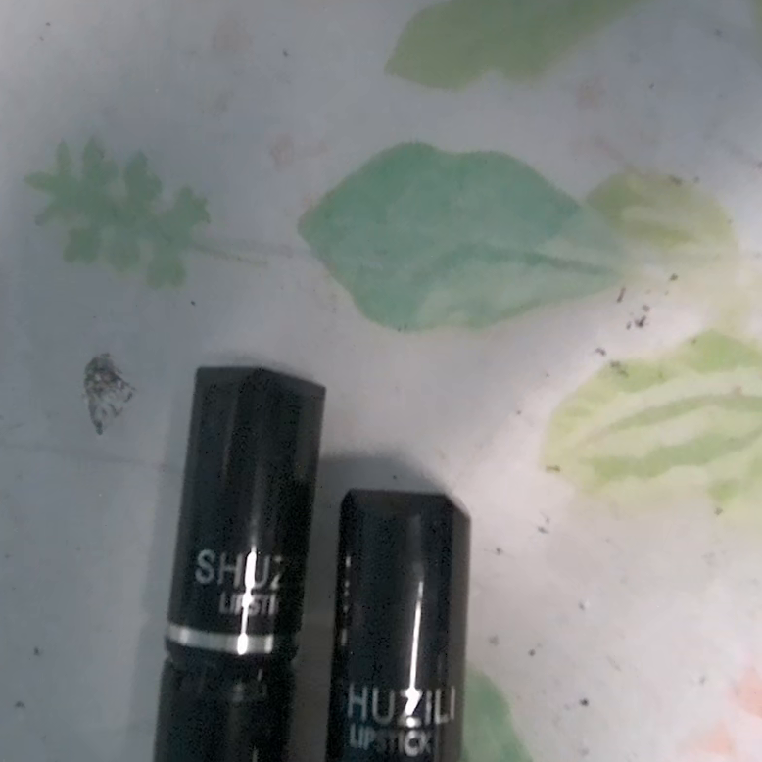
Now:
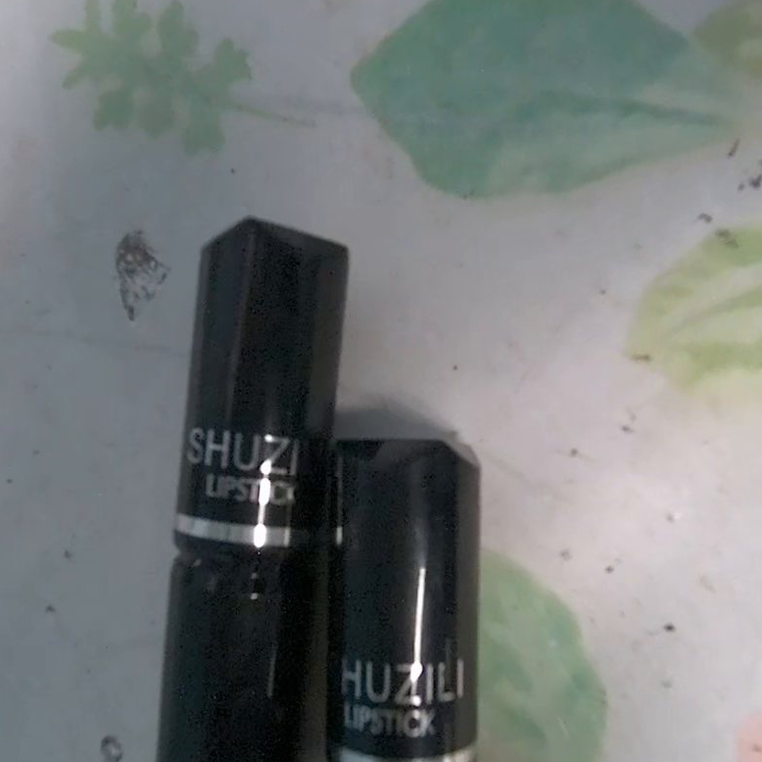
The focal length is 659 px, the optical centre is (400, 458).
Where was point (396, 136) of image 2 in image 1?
[339, 276]
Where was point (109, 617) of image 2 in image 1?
[77, 712]
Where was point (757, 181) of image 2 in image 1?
[641, 322]
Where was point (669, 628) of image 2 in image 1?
[584, 703]
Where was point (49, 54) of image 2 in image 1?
[22, 194]
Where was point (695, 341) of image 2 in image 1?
[597, 454]
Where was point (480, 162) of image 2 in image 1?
[412, 299]
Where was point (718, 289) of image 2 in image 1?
[614, 410]
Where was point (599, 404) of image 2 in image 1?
[519, 508]
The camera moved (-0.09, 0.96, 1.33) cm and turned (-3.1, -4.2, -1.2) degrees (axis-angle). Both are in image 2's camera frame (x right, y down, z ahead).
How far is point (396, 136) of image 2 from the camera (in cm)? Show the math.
Match in image 1: (339, 276)
Lens distortion: small, but non-square pixels can throw off triangulation
Depth by eye: about 9.8 cm
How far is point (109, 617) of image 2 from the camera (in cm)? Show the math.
Match in image 1: (77, 712)
Lens distortion: small, but non-square pixels can throw off triangulation
Depth by eye: about 10.7 cm
